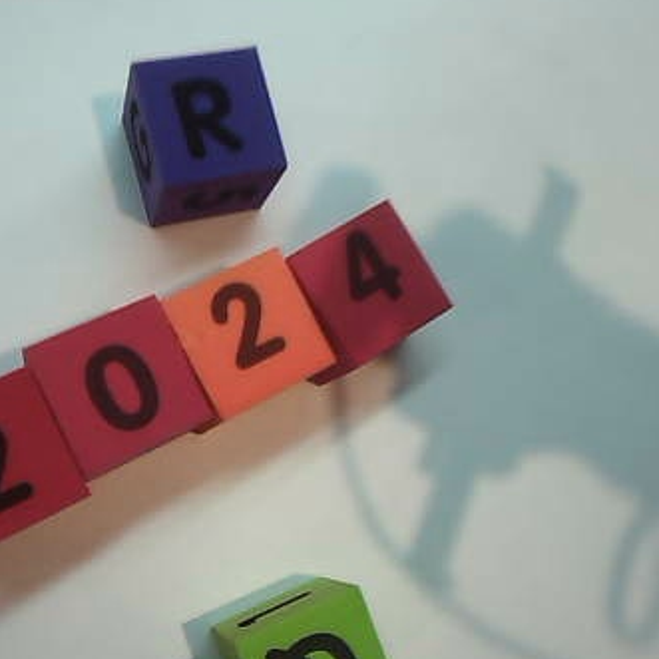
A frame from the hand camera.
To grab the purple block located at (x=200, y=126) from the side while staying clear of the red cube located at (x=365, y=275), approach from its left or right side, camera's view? Left
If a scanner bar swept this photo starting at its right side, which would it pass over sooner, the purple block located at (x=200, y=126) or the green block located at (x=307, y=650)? The green block
